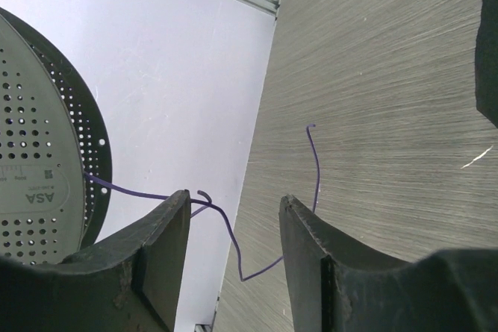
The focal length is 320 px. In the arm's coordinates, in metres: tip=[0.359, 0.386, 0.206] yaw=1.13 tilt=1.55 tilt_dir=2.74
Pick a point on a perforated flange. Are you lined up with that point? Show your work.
Perforated flange: pixel (5, 179)
Spot straight below the gripper: (492, 262)
Offset right in the picture: about -0.018 m
Offset up in the picture: about -0.003 m
Picture right, in the arm's axes = (cos(yaw), sin(yaw)) = (cos(1.13), sin(1.13)) = (0.427, 0.904)
Picture up, in the arm's axes = (-sin(yaw), cos(yaw)) = (-0.904, 0.427)
Move = offset right * picture right + offset up * picture up = -0.018 * (0.427, 0.904) + (-0.003) * (-0.904, 0.427) = (-0.005, -0.018) m
Goal = tip + move = (0.359, 0.386) + (-0.005, -0.018) = (0.354, 0.368) m
Distance to move = sqrt((-0.005)^2 + (-0.018)^2) = 0.019 m
Lined up (within 0.02 m)? 0.019 < 0.02, so yes
